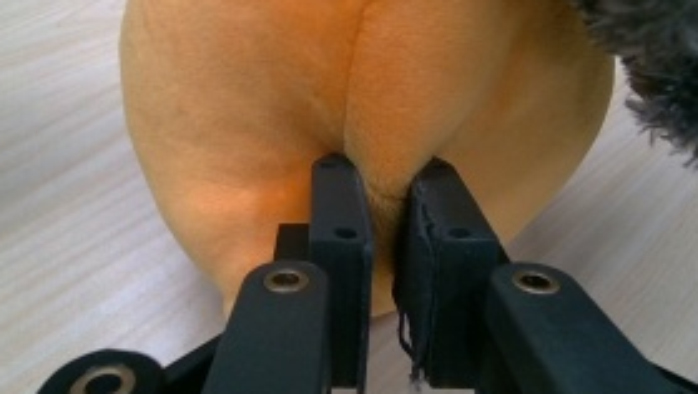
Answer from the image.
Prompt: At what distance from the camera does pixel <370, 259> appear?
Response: around 7.8 cm

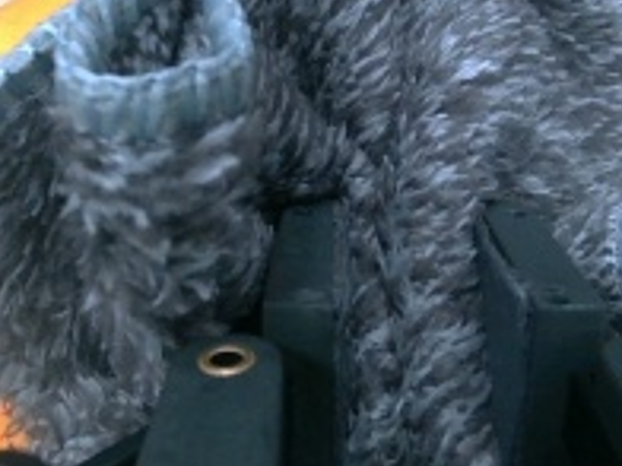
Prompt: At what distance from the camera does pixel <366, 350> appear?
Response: around 10.0 cm

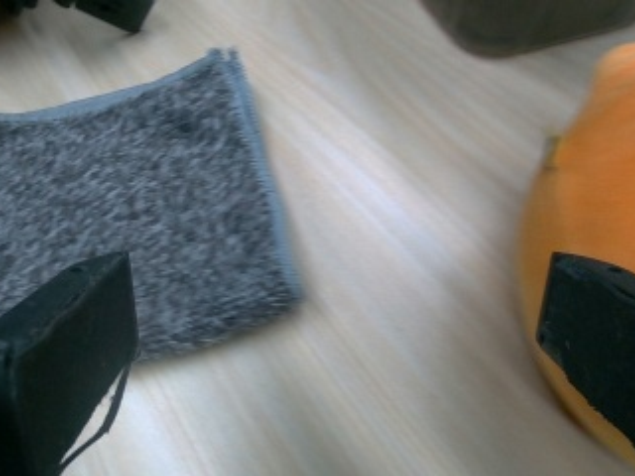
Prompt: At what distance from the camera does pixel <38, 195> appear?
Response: around 19.2 cm

